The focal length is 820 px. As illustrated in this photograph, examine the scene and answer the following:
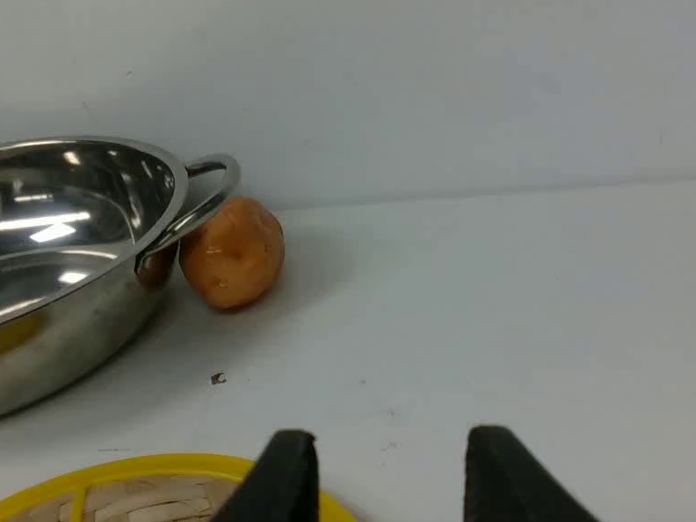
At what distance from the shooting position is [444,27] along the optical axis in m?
0.534

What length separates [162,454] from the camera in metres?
0.367

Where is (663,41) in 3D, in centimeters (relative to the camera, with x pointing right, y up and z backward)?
(20.0, 13.9, -52.1)

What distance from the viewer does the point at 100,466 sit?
0.367 meters

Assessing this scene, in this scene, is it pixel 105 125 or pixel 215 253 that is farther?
pixel 105 125

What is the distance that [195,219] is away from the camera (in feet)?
1.458

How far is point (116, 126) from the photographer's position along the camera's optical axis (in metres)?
0.602

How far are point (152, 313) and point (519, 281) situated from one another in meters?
0.212

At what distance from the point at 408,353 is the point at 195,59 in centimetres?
26.9

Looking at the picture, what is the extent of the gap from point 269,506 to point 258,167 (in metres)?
0.528

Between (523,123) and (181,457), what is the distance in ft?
1.088

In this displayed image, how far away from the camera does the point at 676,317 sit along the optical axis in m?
0.419

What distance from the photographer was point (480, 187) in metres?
0.592

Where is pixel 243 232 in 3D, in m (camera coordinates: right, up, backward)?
(-0.059, 0.016, -0.466)

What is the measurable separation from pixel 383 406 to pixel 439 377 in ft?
0.109

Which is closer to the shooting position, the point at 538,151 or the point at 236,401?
the point at 236,401

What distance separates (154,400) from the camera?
42.6cm

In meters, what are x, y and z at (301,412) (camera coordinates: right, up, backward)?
(-0.022, -0.074, -0.399)

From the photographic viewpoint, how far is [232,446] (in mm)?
385

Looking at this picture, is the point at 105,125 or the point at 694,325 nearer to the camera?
the point at 694,325

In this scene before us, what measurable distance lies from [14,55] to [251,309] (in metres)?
0.262

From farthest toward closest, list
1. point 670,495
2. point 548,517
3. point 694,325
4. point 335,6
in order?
point 335,6
point 694,325
point 670,495
point 548,517

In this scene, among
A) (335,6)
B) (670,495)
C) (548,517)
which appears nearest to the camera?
(548,517)
